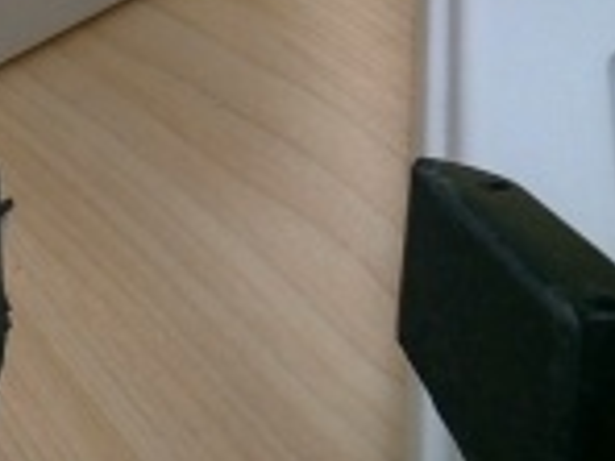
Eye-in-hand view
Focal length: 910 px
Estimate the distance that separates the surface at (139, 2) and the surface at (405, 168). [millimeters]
86 mm.
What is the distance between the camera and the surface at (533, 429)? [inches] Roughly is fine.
3 in.
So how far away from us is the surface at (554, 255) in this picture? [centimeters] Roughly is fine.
8 cm.
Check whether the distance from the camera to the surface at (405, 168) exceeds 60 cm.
Nope.
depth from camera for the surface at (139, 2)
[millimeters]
246 mm.
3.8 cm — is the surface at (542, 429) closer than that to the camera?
Nope.
